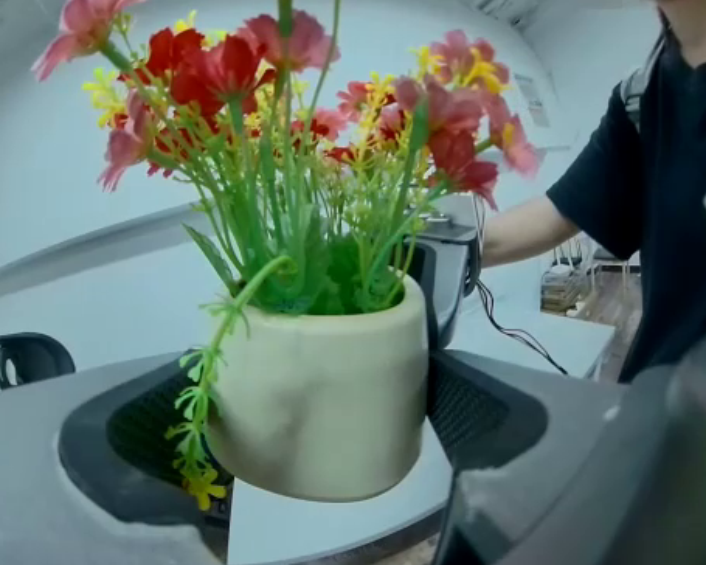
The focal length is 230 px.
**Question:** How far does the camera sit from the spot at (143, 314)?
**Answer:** About 0.963 m from the camera.

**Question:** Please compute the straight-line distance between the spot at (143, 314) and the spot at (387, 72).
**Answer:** Approximately 1.957 m.

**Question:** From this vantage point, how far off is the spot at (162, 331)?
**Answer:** About 1.010 m.

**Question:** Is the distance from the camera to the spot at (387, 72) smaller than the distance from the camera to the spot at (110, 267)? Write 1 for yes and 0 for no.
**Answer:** 0

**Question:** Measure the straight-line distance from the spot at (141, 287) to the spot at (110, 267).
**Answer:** Straight line: 0.220 m.

